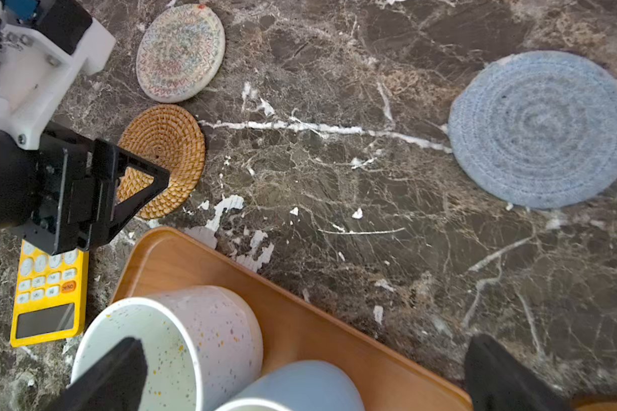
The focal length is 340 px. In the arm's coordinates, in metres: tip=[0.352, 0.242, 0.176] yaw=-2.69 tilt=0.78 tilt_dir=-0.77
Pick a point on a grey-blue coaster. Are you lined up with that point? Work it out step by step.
Grey-blue coaster: pixel (542, 128)
Going straight down, the gripper lands at: (373, 295)
Offset right in the image: about 0.120 m
Offset up in the image: about 0.104 m
Image right, in the arm's axes = (cos(yaw), sin(yaw)) = (cos(-2.69), sin(-2.69)) = (-0.900, -0.436)
Image up, in the arm's axes = (-sin(yaw), cos(yaw)) = (0.436, -0.900)
Move = offset right * image right + offset up * image up = 0.120 * (-0.900, -0.436) + 0.104 * (0.436, -0.900) = (-0.063, -0.146) m
Target = tip + move = (0.352, 0.242) + (-0.063, -0.146) = (0.289, 0.096) m
Length of the move = sqrt((-0.063)^2 + (-0.146)^2) = 0.159 m
Lined up (within 0.02 m)? 0.159 >= 0.02, so no
